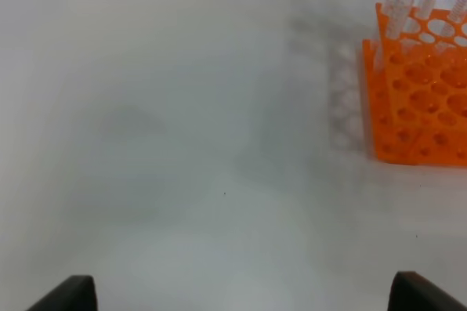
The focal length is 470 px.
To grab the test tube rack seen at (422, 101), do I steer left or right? Right
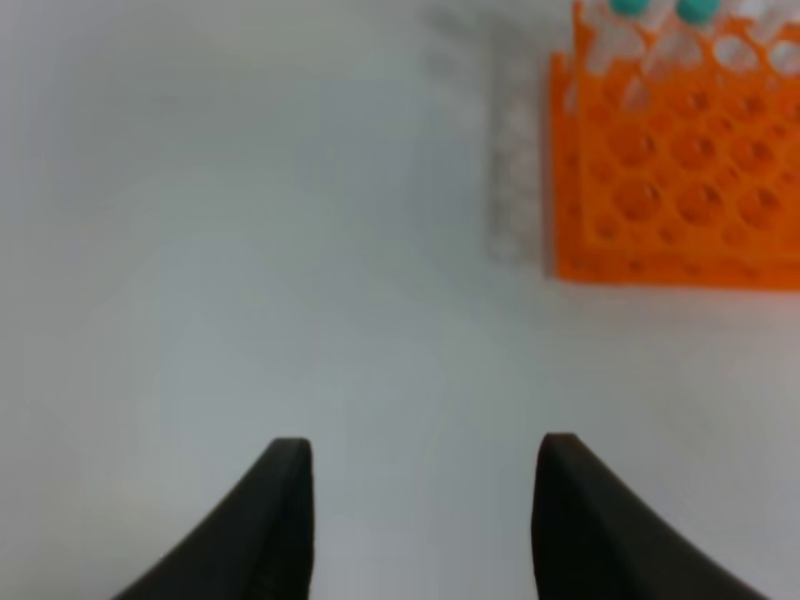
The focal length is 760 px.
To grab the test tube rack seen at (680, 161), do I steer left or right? Right
